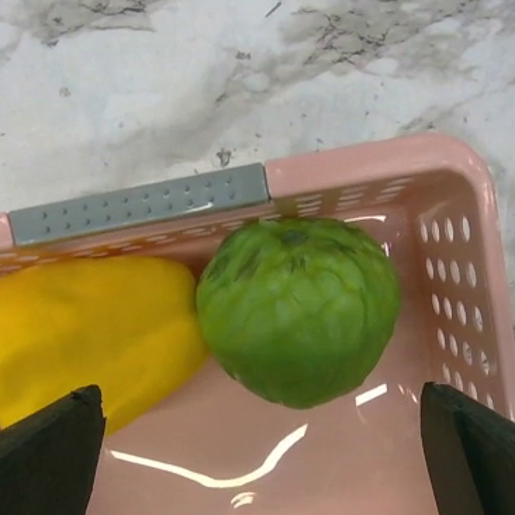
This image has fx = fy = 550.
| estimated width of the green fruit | 0.069 meters |
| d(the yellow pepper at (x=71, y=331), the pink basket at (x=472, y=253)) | 0.136 meters |
